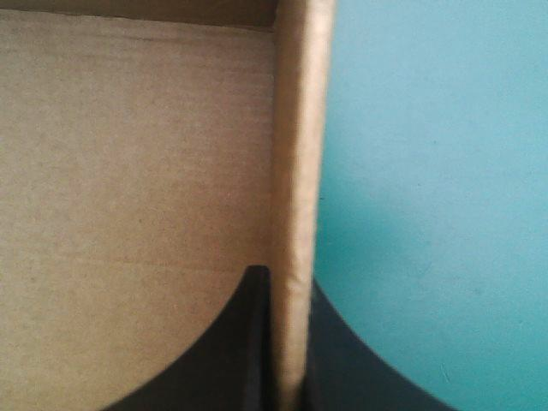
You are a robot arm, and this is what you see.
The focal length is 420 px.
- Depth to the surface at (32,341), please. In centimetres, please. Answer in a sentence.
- The estimated depth of the surface at (32,341) from the camera is 16.6 cm.
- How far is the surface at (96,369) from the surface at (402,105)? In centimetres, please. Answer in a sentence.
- The Euclidean distance from the surface at (96,369) to the surface at (402,105) measures 15.5 cm.
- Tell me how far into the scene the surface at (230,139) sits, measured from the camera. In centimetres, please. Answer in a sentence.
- The surface at (230,139) has a depth from the camera of 14.9 cm.
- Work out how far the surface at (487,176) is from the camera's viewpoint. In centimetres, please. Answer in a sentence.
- From where the picture was taken, the surface at (487,176) is about 15.7 cm away.
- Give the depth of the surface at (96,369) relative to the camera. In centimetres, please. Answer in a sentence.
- The surface at (96,369) is at a depth of 16.7 cm.
